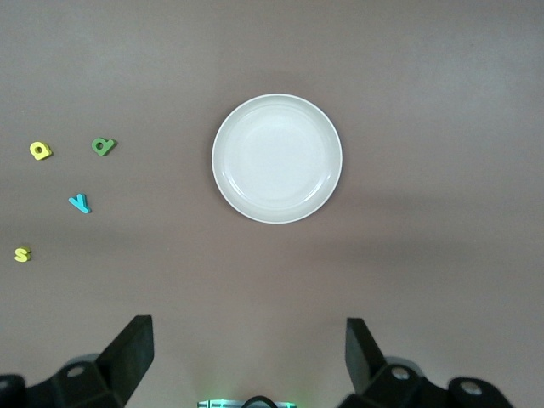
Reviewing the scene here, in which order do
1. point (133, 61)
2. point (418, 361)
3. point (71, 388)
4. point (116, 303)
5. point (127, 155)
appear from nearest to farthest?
1. point (71, 388)
2. point (133, 61)
3. point (127, 155)
4. point (116, 303)
5. point (418, 361)

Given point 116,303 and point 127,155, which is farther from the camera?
point 116,303

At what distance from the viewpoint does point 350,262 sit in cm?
57.1

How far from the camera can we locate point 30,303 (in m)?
0.58

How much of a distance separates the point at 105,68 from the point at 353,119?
0.38m

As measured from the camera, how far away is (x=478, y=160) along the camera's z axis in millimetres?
531

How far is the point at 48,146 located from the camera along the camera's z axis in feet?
1.67

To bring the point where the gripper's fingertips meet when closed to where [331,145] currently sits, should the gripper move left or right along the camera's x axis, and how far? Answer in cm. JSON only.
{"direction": "right", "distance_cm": 9.8}

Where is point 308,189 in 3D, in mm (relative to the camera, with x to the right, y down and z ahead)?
(56, -25, 532)

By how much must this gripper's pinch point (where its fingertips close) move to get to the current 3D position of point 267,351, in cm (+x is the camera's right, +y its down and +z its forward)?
(-0.2, 21.4, 45.1)

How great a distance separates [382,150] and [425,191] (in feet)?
0.34

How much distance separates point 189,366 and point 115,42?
0.57m

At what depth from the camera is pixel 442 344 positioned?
2.025ft

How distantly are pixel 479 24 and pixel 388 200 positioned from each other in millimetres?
290

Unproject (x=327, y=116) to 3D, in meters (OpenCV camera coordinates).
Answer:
(0.083, -0.137, 0.509)

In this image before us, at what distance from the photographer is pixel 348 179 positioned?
53.5 centimetres

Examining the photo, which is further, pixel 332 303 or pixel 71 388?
pixel 332 303

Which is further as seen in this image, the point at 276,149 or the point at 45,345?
the point at 45,345

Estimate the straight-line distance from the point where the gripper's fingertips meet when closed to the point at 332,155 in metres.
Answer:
0.38

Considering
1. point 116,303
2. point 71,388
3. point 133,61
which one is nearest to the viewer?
point 71,388

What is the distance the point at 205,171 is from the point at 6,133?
309 mm

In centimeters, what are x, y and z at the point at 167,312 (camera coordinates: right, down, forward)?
(-19.3, 19.3, 59.0)

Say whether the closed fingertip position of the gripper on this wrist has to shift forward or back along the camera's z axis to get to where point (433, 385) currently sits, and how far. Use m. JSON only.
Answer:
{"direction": "back", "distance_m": 0.056}

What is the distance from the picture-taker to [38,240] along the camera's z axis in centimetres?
55.0

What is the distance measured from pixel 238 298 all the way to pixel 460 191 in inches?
16.55

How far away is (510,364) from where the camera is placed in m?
0.63

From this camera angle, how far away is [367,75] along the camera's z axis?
494 millimetres
